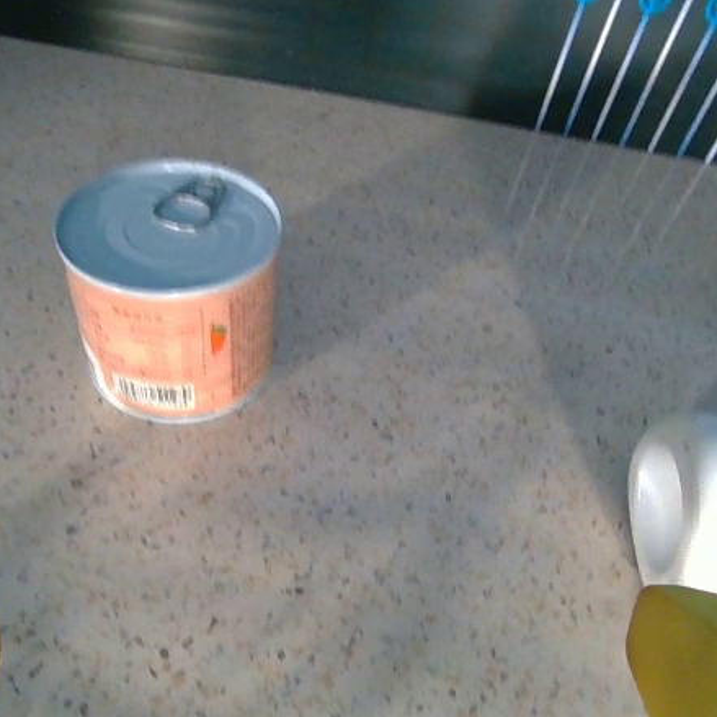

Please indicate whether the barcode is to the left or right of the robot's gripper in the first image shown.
Left
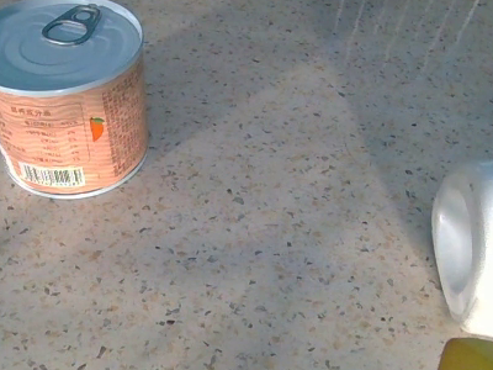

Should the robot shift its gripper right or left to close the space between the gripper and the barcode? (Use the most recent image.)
Left
